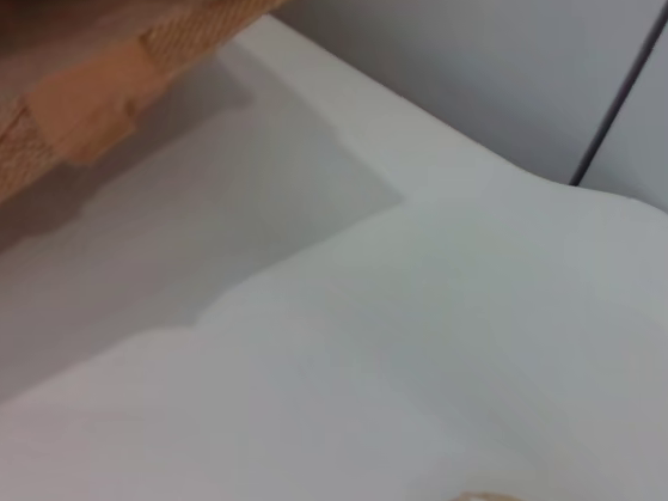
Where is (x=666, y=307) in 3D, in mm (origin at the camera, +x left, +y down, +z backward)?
(-129, 22, -283)

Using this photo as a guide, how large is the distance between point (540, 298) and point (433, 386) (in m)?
0.062

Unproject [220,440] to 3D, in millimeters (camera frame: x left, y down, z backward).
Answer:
(36, 60, -226)

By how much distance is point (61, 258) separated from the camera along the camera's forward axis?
0.882 ft

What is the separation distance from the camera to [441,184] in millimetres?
317

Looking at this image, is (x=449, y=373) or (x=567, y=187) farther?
(x=567, y=187)

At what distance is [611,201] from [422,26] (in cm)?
13.0

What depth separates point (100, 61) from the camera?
233mm

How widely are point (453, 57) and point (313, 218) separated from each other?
129 millimetres

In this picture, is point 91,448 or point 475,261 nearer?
point 91,448

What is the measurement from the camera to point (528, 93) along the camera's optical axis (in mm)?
344

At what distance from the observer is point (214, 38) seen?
0.249 meters

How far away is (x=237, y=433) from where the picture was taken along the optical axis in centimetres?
22.8

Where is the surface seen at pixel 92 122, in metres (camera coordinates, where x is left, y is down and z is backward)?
(0.076, -0.040, -0.230)

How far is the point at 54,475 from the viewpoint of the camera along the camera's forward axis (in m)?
0.214

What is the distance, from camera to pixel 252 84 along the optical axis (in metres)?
0.351

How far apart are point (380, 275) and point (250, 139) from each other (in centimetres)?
9.4

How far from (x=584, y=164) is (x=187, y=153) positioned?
7.20 inches

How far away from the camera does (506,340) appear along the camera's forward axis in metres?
0.264

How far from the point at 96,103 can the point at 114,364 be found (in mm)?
85

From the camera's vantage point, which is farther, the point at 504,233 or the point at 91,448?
the point at 504,233
